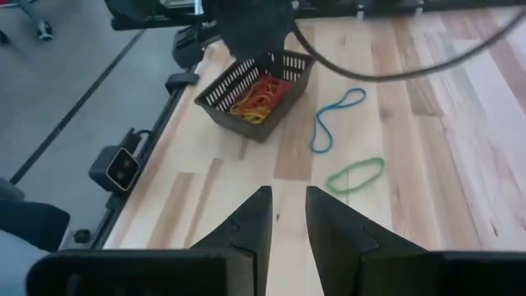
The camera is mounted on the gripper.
[request] Shift the hand to face the black basket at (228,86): how much over and up or down? In centimetres, please. Use a full sentence.
[reply] To point right at the black basket, I need to shift 6.6 centimeters to the left and 0.4 centimeters up.
[request] Still short of the black basket after the jaws advance 50 centimeters straight ahead?
[reply] no
